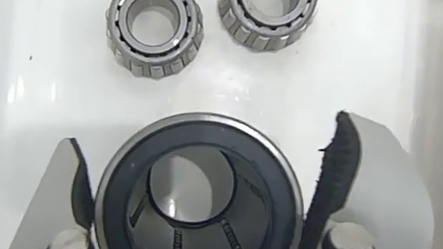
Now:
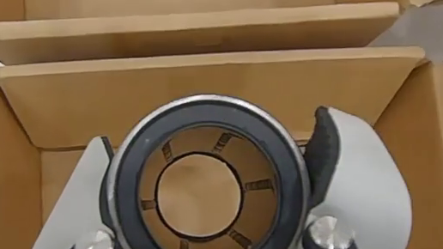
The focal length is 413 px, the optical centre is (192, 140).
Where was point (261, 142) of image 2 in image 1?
moved
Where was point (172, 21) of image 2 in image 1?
out of view
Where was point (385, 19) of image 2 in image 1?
out of view
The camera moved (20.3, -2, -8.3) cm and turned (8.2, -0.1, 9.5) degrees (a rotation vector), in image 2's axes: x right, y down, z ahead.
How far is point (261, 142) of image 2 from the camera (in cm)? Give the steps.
In image 1: it moved, so can't triangulate
Depth by eye ≈ 11.0 cm
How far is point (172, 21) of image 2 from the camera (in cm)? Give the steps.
In image 1: out of view, so can't triangulate
Depth by eye ≈ 19.2 cm
